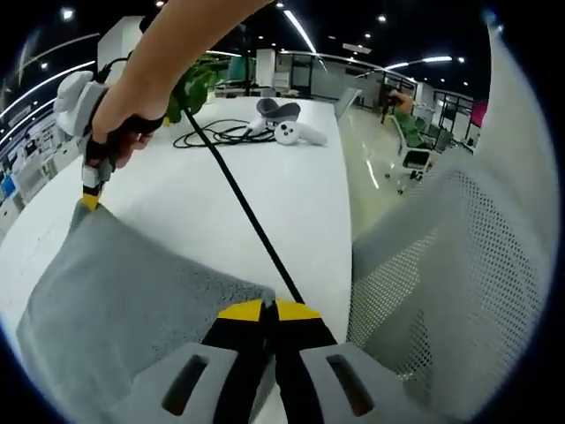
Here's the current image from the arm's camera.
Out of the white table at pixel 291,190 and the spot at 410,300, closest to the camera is the spot at 410,300.
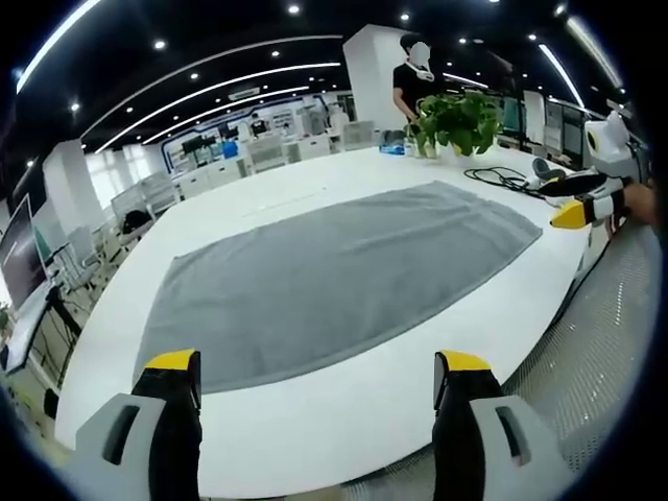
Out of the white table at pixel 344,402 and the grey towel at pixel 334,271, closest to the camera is the white table.
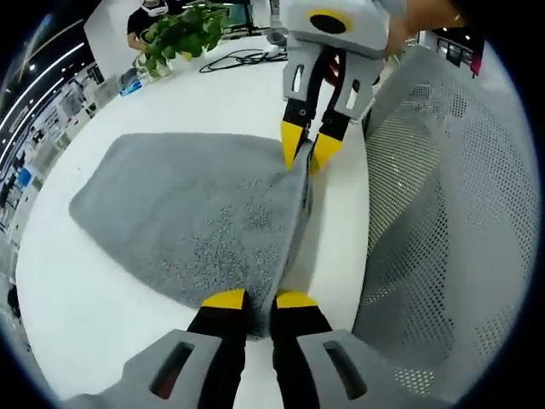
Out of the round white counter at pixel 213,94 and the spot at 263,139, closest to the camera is the spot at 263,139.
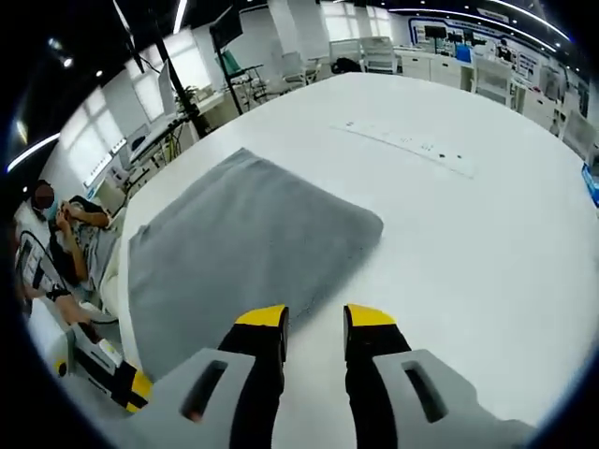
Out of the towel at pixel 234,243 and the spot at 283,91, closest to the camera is the towel at pixel 234,243.
